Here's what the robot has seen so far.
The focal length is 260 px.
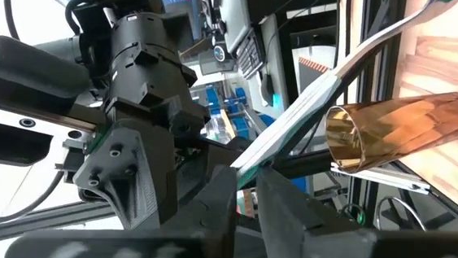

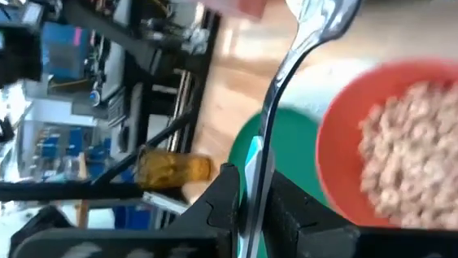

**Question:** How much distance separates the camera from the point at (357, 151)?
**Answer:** The point at (357, 151) appears at a camera distance of 28.8 centimetres.

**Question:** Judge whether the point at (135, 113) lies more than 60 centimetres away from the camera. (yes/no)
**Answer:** Yes

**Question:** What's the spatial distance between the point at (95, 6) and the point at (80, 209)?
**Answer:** Measured point to point, the point at (95, 6) and the point at (80, 209) are 176.5 centimetres apart.

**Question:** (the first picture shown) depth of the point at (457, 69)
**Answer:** The distance between the lens and the point at (457, 69) is 33.4 centimetres.

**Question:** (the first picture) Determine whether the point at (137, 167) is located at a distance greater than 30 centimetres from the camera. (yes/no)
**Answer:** No

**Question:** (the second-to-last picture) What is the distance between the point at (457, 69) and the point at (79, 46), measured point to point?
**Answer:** The distance of the point at (457, 69) from the point at (79, 46) is about 42.1 centimetres.

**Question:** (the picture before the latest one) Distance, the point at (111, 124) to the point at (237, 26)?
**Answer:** The actual distance between the point at (111, 124) and the point at (237, 26) is close to 77.0 centimetres.

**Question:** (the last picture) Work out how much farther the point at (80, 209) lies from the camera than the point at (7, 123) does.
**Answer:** The front-to-back separation from the point at (7, 123) back to the point at (80, 209) is 159.0 centimetres.

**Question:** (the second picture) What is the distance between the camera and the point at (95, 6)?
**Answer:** The camera sees the point at (95, 6) at a depth of 63.3 centimetres.

